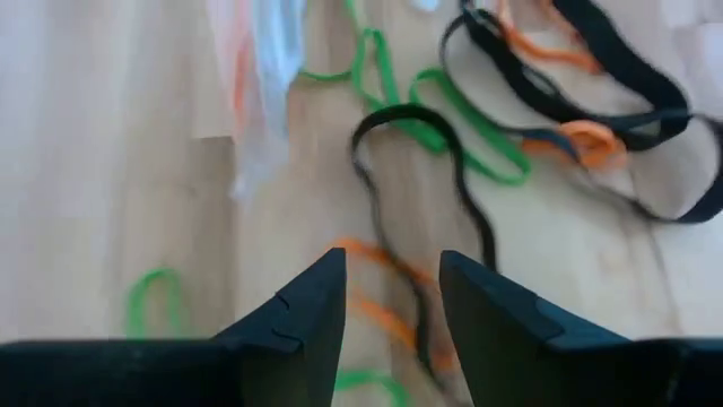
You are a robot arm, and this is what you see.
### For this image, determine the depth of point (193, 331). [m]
0.165 m

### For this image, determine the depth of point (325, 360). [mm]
76 mm

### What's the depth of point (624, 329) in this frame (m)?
0.165 m

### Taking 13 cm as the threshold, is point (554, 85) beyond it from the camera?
Yep

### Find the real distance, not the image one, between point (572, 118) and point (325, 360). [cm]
17.5 cm

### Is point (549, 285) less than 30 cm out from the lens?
Yep

